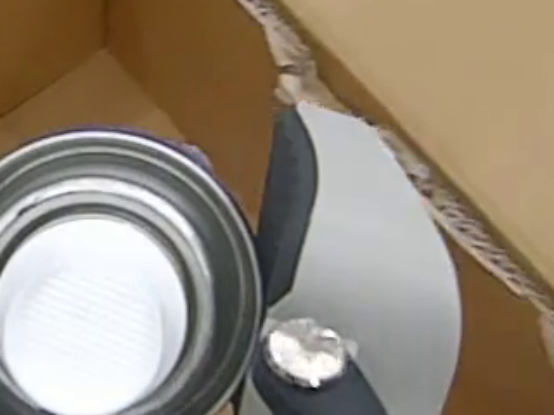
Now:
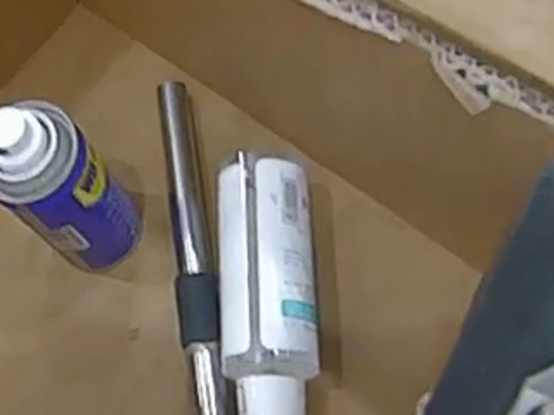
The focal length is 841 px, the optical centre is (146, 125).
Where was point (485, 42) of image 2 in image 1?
out of view
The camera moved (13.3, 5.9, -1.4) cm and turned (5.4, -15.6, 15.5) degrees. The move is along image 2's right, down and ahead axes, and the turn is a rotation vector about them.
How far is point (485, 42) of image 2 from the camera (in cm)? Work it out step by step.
Same point in image 1: out of view, so can't triangulate
Depth by eye ≈ 22.6 cm
